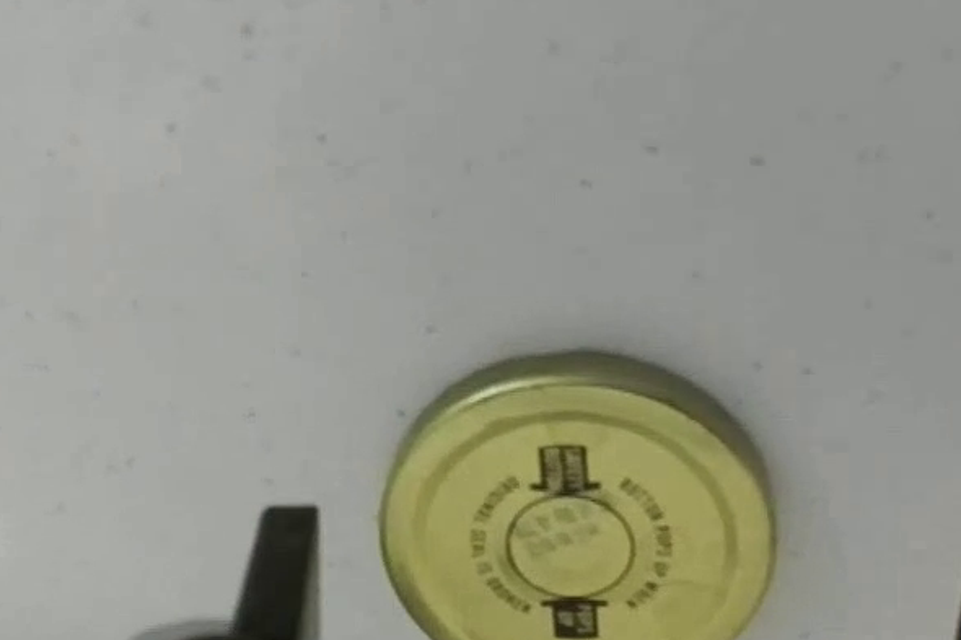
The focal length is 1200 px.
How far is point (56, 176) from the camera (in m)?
0.191
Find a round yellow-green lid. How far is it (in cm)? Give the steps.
Location: (580, 492)
Opposite edges: (381, 523), (774, 523)
Apparent span = 774 − 381 = 393 px
Physical span ≈ 6.5 cm
Depth = focal length × physical span / apparent span = 1200 × 6.5 / 393 = 19.8 cm
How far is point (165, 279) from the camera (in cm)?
19.8
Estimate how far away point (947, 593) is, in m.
0.207
